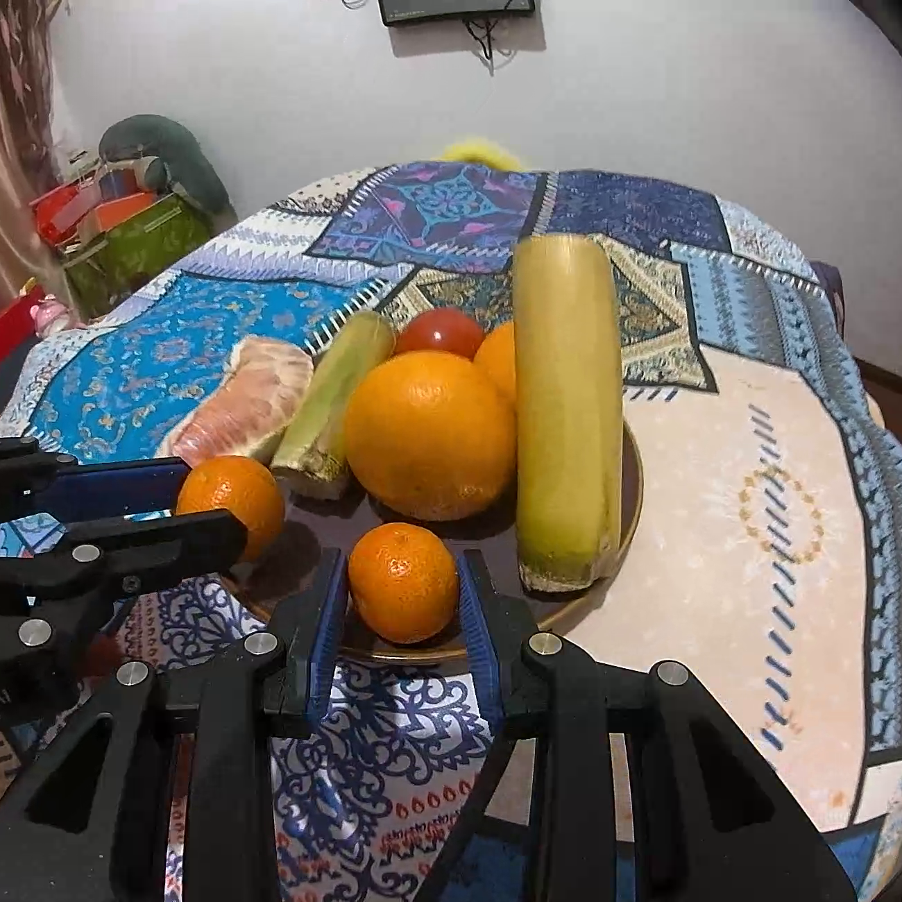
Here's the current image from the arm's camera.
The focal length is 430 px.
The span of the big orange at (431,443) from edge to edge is 5.8 centimetres.
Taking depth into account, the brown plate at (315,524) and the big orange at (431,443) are 6.8 centimetres apart.
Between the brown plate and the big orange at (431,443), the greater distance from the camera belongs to the brown plate.
